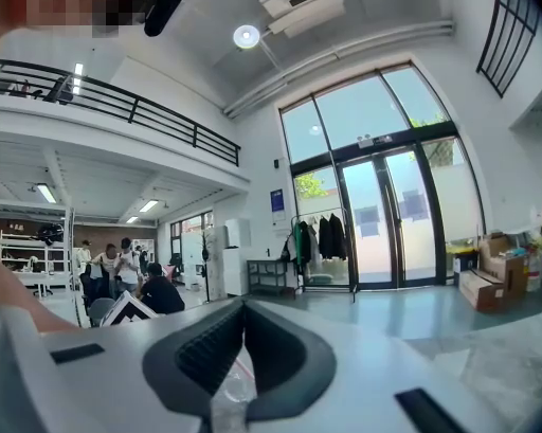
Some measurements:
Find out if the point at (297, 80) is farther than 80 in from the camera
Yep.
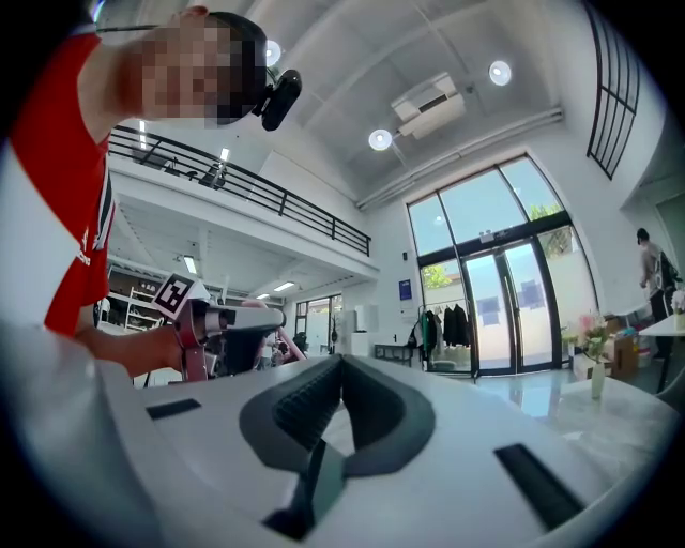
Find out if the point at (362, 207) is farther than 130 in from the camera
Yep.
